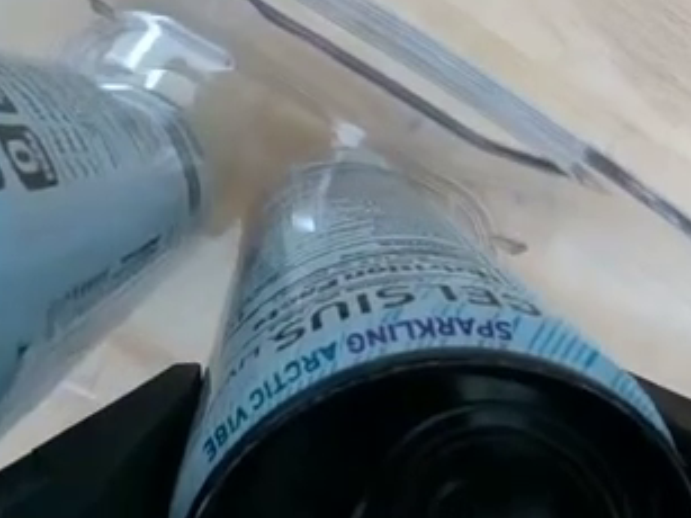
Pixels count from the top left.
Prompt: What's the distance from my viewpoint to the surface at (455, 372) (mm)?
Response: 69 millimeters

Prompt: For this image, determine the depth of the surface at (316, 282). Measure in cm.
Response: 9.1 centimeters

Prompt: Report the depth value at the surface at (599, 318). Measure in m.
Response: 0.238 meters

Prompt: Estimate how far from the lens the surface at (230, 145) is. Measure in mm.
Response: 212 millimeters

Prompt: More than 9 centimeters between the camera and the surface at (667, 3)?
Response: yes

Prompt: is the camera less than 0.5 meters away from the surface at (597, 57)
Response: yes

